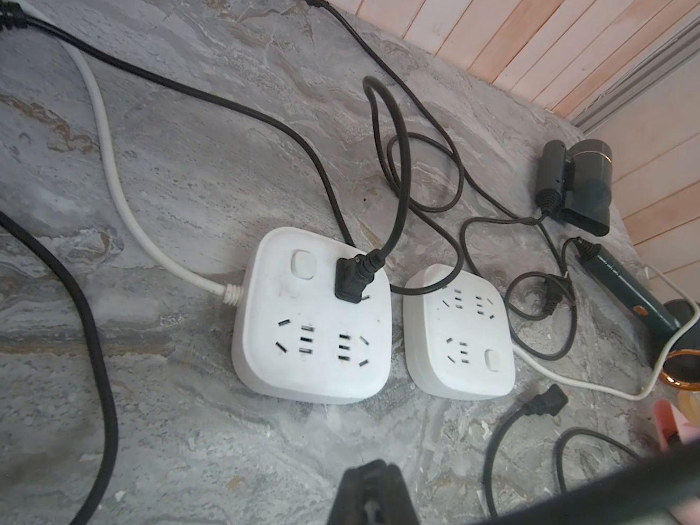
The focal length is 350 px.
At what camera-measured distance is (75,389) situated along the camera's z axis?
171 millimetres

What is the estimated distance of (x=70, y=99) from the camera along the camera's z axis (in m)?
0.224

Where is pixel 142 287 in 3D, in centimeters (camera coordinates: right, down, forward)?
(-11.3, 1.3, 20.2)

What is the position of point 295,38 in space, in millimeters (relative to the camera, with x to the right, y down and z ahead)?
(-51, -198, 351)

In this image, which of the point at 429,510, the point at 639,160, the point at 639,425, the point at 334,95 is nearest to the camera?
the point at 429,510

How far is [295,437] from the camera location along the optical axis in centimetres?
20.8

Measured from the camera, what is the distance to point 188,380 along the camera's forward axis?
194mm

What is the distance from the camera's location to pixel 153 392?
185 mm

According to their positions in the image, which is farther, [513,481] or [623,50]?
[623,50]

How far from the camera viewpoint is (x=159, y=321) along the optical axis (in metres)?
0.199

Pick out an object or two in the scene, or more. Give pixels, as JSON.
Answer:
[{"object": "black cord", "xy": [587, 510]}]

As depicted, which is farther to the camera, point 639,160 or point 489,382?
point 639,160

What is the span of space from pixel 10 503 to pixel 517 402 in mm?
336

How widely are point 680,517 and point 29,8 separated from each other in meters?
0.688

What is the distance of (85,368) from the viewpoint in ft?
0.576

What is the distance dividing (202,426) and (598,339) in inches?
18.15

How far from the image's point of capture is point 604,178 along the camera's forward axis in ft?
1.549

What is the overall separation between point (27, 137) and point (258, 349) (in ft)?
0.539
